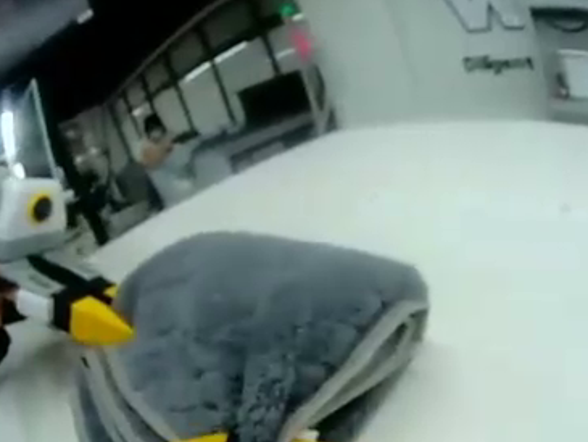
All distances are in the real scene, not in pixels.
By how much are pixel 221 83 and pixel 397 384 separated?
465.2cm

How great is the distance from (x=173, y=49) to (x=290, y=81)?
233.6 centimetres

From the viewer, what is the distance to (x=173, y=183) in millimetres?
2535

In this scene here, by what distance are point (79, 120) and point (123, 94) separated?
0.939 meters

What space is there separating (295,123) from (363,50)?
0.822 metres

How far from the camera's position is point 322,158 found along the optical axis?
0.747 m

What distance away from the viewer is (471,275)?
225 millimetres

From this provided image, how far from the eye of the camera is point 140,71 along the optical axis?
498.9 cm

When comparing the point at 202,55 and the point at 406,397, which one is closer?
the point at 406,397

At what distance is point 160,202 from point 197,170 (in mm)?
767

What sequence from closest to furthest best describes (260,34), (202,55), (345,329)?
(345,329) < (260,34) < (202,55)

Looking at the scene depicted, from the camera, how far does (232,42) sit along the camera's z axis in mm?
3864

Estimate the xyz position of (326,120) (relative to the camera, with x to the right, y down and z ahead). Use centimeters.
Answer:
(27.7, -83.7, 273.7)

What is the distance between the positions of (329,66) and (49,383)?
2.832m

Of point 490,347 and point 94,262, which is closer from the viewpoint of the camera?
point 490,347

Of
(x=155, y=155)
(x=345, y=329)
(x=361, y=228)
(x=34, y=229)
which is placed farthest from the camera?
(x=155, y=155)

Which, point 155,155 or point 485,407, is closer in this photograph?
point 485,407

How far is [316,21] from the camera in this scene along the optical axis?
247.7 centimetres

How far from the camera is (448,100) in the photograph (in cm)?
231.4

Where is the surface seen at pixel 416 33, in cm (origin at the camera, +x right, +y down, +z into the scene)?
(95.0, -145.4, 219.7)

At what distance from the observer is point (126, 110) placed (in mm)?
5688

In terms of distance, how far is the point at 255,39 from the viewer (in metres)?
3.676

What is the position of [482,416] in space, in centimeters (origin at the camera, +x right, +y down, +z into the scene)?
(9.1, 8.4, 12.1)
